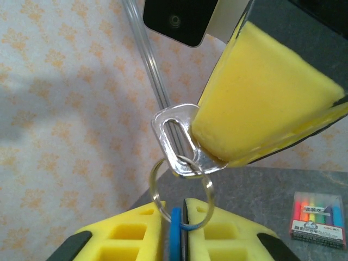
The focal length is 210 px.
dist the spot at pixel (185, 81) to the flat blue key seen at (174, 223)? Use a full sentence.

Going straight from the spot at pixel (185, 81) to the flat blue key seen at (174, 223) covers 78.4 cm.

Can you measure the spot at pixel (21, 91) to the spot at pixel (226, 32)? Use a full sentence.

As the crow flies, the spot at pixel (21, 91) to the spot at pixel (226, 32) is 56.6 cm.

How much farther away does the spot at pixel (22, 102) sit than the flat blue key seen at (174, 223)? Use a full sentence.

From the camera, the spot at pixel (22, 102) is more distant than the flat blue key seen at (174, 223) by 46.1 cm.

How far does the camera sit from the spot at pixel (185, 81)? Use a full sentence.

From the viewpoint of this photo, the spot at pixel (185, 81) is 82.0 cm away.

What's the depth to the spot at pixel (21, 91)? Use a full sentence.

The z-distance from the camera to the spot at pixel (21, 91) is 52.9 cm.

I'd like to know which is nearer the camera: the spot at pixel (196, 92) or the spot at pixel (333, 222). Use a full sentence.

Comparing how far the spot at pixel (196, 92) and the spot at pixel (333, 222) are from the camera, the nearer is the spot at pixel (333, 222).

